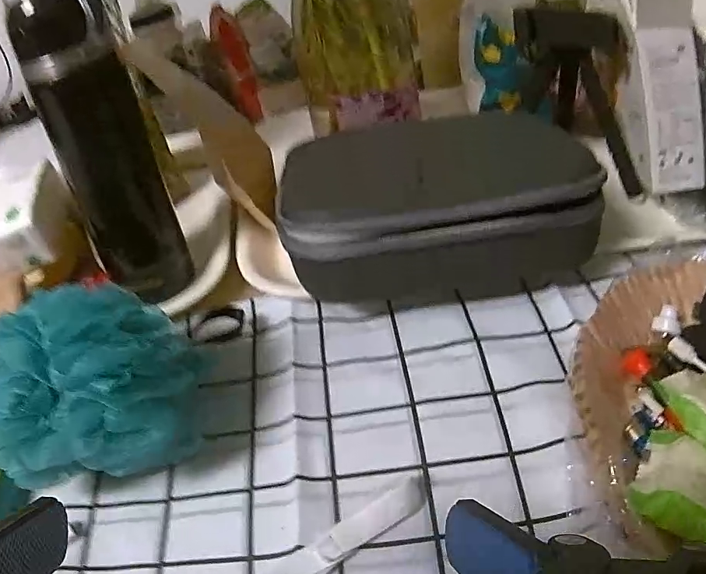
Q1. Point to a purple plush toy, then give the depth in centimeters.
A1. There isn't a purple plush toy in this view.

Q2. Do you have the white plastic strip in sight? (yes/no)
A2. Yes

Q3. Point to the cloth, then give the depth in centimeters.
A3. (345, 383), 33.7 centimetres

